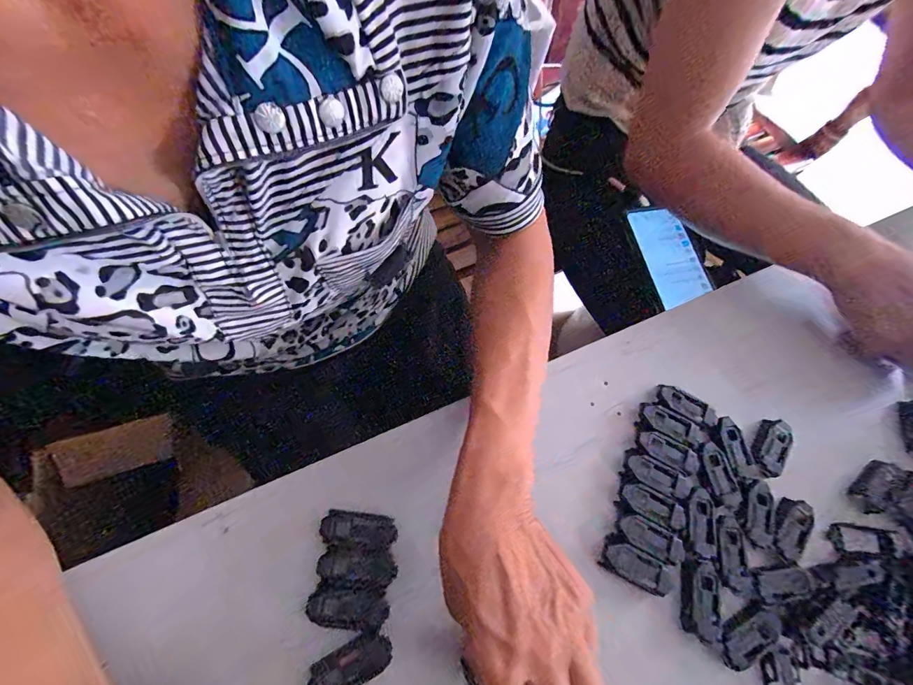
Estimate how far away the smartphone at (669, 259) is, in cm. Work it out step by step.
Edge pixels: (648, 207), (688, 302)
Real size across the view ≈ 13.1 cm
Apparent size = √((688 - 648)² + (302 - 207)²) = 103 px
Focal length ≈ 400 px
Distance from the camera = focal length · real size / apparent size = 400 · 13.1 / 103 = 50.9 cm
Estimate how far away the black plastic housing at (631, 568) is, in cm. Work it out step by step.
Edge pixels: (603, 546), (671, 590)
Real size across the view ≈ 5.8 cm
Apparent size = √((671 - 603)² + (590 - 546)²) = 81 px
Distance from the camera = focal length · real size / apparent size = 400 · 5.8 / 81 = 28.6 cm
